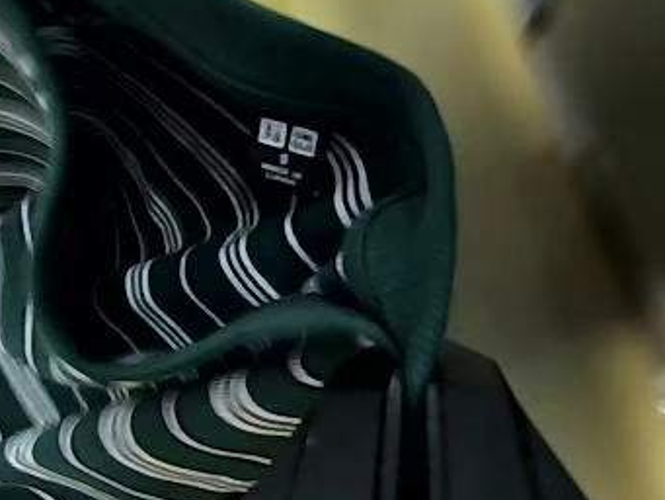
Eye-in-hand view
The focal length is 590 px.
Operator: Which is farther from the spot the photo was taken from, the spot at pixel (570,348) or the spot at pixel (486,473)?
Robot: My answer is the spot at pixel (570,348).
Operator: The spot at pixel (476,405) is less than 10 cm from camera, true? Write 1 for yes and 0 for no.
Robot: 1
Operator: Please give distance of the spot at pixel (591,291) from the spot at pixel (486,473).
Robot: Roughly 18.2 cm in a straight line.
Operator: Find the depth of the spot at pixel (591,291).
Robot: Roughly 22.2 cm from the viewpoint.
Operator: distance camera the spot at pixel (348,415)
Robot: Roughly 7.0 cm.
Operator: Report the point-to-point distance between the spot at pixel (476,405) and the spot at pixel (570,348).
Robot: 16.4 cm
